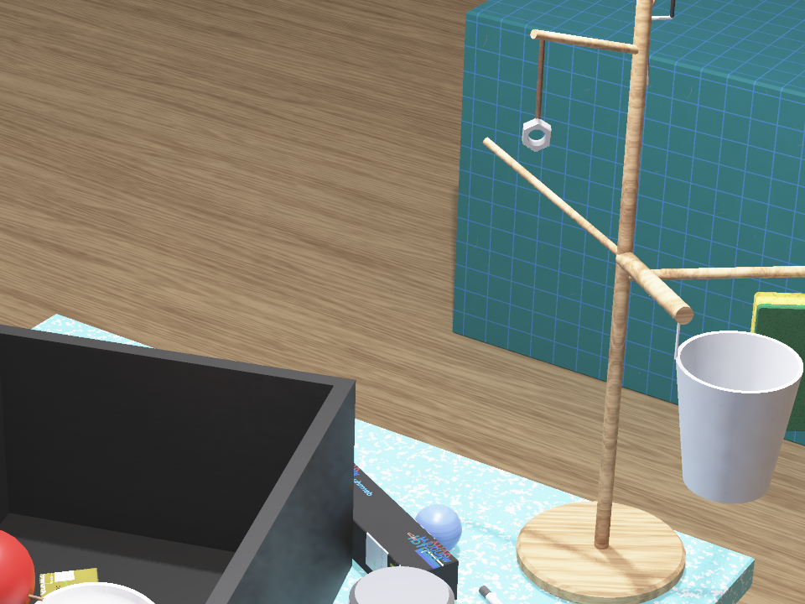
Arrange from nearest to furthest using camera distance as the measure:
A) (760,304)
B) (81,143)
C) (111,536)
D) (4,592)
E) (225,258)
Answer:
(4,592) → (760,304) → (111,536) → (225,258) → (81,143)

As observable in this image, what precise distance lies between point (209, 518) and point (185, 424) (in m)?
0.086

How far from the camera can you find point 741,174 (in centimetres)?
314.4

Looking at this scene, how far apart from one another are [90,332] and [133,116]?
2.103 m

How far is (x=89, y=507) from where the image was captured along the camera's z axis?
186.4cm

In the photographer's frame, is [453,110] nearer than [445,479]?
No

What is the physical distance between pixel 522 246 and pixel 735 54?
44.1 cm

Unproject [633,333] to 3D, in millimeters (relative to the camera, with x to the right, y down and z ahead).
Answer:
(333, 45, 3344)

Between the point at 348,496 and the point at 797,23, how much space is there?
1.687 metres

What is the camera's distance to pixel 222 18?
4676 mm

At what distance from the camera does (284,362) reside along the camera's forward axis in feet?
11.271

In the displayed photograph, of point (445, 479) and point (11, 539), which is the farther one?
point (445, 479)

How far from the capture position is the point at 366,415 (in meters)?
3.306

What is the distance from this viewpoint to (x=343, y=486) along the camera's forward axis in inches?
69.72

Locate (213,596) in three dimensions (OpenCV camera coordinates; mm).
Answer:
(-123, 191, 1506)

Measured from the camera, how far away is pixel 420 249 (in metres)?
3.778

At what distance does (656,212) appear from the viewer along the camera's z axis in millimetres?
3242

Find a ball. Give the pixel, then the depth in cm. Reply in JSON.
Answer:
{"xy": [441, 524], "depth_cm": 183.4}
